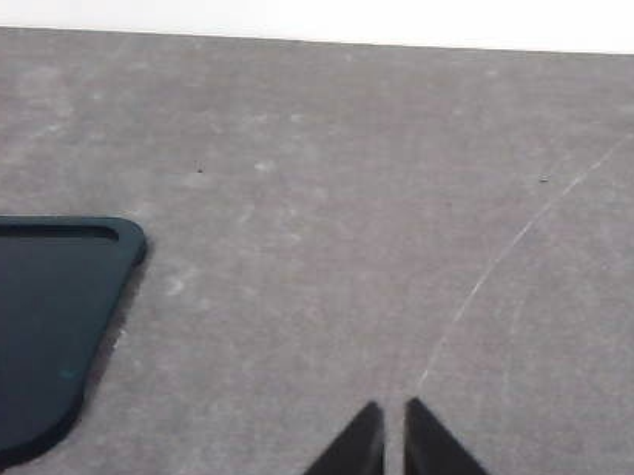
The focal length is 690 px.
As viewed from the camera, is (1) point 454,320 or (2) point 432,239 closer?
(1) point 454,320

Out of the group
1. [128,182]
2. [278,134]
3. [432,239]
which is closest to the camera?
[432,239]

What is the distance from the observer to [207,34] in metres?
0.70

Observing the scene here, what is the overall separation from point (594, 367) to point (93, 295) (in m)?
0.23

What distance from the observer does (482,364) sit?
30.0 centimetres

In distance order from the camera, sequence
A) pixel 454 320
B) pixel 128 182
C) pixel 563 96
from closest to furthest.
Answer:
pixel 454 320 < pixel 128 182 < pixel 563 96

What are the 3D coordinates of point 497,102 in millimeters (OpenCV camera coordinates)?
(149, -112, 569)

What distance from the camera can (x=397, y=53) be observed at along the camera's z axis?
0.67m

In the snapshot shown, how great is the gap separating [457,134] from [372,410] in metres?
0.42

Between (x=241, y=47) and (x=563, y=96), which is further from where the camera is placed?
(x=241, y=47)

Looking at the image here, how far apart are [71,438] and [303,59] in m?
0.45

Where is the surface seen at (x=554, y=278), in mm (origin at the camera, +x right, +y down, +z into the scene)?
(125, 21, 355)

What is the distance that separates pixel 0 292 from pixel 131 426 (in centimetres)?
11.0

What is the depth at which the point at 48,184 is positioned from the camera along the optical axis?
0.44 meters

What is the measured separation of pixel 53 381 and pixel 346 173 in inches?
9.04

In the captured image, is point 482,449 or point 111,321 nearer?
point 482,449

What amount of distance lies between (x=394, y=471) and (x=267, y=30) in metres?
0.53

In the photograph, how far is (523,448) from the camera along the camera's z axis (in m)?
0.26

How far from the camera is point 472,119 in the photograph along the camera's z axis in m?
0.54

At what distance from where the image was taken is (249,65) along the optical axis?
0.63m

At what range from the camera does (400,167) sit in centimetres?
46.4

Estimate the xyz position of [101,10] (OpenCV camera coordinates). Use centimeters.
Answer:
(-20.1, -21.4, 69.1)

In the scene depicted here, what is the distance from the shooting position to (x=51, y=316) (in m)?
0.32
